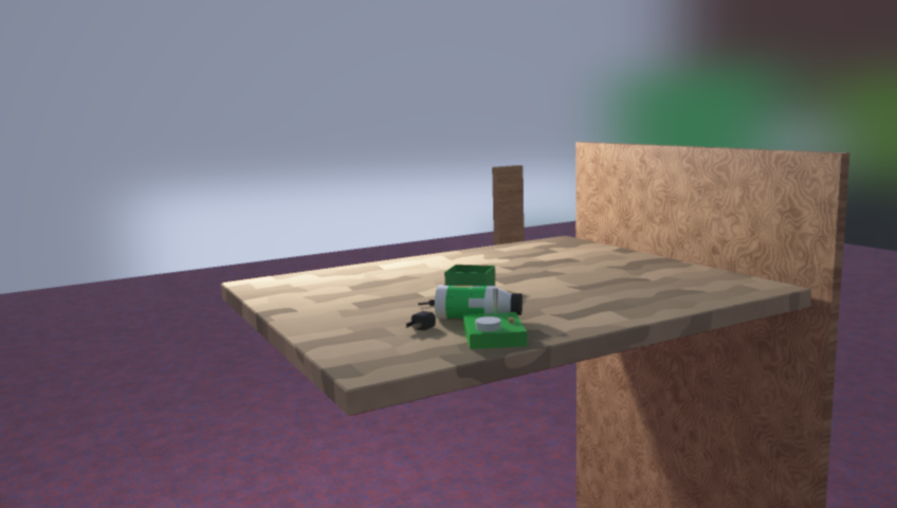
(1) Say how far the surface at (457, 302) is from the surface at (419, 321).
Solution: 6.0 centimeters
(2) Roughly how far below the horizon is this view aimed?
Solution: 11 degrees
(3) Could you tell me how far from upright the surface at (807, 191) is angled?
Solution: 0 degrees
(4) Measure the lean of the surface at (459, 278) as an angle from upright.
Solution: 0 degrees
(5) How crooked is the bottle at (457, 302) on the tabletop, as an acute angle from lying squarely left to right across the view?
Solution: 13 degrees
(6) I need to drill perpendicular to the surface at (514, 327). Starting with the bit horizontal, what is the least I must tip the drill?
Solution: 87 degrees
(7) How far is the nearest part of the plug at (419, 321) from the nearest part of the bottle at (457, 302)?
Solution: 1.5 centimeters
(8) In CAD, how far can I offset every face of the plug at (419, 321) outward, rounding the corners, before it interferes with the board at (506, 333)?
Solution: 3.8 centimeters
